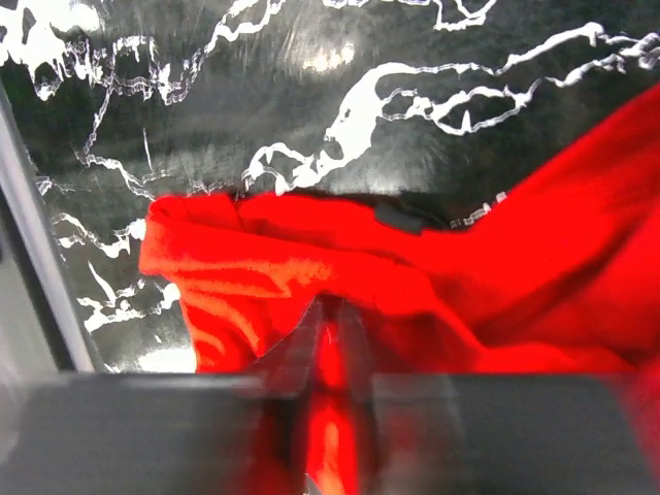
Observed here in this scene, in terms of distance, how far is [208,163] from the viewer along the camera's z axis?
6.32 inches

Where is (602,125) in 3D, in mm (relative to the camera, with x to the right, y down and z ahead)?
(72, -34, 106)

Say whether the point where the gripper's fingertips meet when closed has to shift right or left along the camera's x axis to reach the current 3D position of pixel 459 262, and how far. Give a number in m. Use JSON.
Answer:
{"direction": "right", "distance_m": 0.040}

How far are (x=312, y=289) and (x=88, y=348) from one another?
17.0 centimetres

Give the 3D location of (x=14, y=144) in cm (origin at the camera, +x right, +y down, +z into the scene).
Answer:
(-16.3, -5.5, 20.3)

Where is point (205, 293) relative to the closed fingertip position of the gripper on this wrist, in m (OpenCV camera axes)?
(-0.046, -0.004, 0.000)

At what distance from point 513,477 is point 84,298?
0.239 metres

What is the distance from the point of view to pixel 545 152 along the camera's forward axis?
0.375 ft

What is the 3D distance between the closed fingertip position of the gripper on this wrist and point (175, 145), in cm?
9.0

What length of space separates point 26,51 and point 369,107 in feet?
0.544

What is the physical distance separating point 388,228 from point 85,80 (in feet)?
0.485

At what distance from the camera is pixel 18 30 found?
180 millimetres

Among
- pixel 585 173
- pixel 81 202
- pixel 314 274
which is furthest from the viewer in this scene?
pixel 81 202

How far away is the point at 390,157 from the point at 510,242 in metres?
0.046

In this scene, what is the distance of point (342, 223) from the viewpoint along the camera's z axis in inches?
5.39

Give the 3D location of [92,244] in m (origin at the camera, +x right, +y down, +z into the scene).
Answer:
(-0.122, -0.004, 0.202)

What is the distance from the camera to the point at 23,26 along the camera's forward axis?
0.178m

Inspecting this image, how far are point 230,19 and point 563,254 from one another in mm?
132

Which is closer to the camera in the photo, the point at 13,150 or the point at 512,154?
the point at 512,154

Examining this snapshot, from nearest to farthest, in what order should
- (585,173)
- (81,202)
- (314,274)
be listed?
(585,173) → (314,274) → (81,202)

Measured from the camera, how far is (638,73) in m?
0.102

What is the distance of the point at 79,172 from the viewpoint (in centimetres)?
19.0

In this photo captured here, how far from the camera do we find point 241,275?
0.459ft

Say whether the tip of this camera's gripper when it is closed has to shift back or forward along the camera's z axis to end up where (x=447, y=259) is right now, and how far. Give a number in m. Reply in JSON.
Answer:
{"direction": "back", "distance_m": 0.026}

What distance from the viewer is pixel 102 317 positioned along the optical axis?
216mm

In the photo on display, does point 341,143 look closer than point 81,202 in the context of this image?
Yes
